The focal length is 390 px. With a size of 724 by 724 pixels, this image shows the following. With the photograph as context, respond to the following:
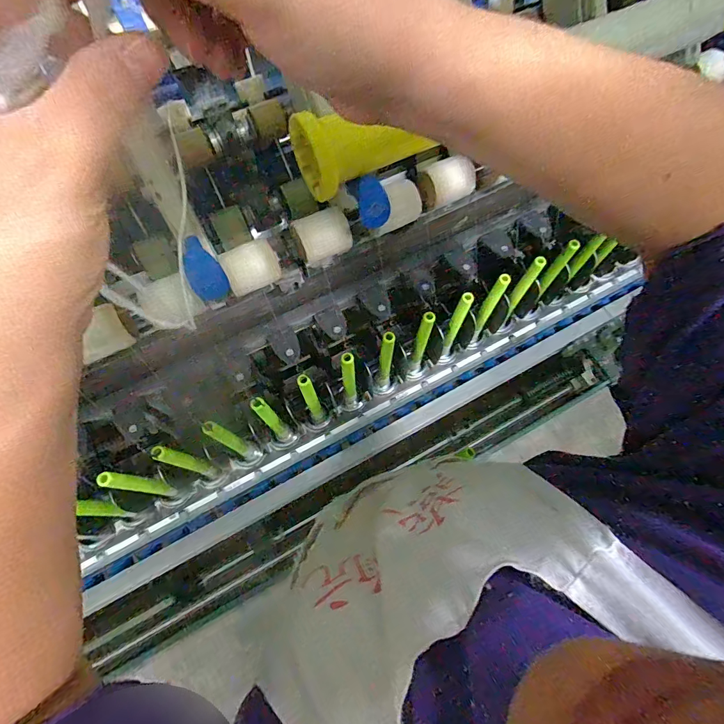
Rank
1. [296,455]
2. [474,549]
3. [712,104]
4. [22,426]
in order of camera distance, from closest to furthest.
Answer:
[22,426] < [712,104] < [474,549] < [296,455]

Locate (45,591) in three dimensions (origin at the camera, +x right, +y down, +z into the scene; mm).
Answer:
(-152, 111, 186)

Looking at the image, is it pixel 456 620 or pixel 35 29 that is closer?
pixel 35 29

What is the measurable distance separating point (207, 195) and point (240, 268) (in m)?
0.09

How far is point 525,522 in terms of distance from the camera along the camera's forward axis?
241mm

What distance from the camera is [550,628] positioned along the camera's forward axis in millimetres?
190

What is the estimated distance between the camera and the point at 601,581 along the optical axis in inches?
7.46

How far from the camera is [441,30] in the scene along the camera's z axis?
126 mm

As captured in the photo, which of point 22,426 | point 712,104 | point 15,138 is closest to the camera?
point 15,138

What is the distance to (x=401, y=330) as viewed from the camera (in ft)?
2.23

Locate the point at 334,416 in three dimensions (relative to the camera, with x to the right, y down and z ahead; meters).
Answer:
(-0.051, 0.101, 0.726)

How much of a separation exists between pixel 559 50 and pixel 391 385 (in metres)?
0.64

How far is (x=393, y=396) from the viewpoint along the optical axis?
2.492 ft

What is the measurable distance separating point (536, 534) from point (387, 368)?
448 mm

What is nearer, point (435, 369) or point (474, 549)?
point (474, 549)

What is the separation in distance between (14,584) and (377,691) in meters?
0.18

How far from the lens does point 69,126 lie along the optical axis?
11.3cm

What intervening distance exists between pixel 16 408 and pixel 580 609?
25.0cm

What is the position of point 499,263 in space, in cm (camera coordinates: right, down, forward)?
(21.9, -15.8, 61.7)

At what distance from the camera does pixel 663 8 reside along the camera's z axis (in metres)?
0.43

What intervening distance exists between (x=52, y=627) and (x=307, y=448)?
1.729 ft

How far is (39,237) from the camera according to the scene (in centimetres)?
11.0

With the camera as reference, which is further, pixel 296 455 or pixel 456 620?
pixel 296 455
